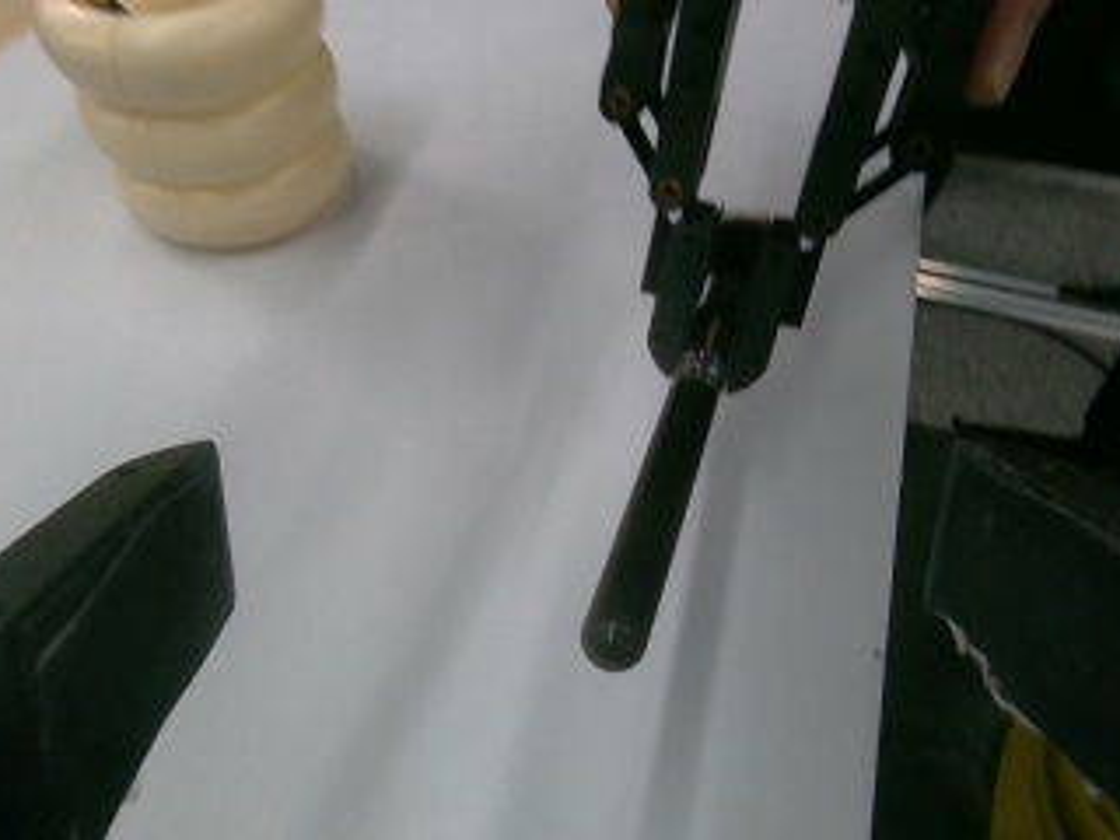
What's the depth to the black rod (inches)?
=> 5.9 inches.
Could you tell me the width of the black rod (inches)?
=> 0.4 inches.
